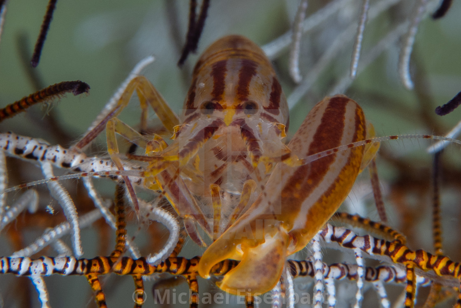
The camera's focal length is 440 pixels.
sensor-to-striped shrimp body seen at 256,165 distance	0.022 m
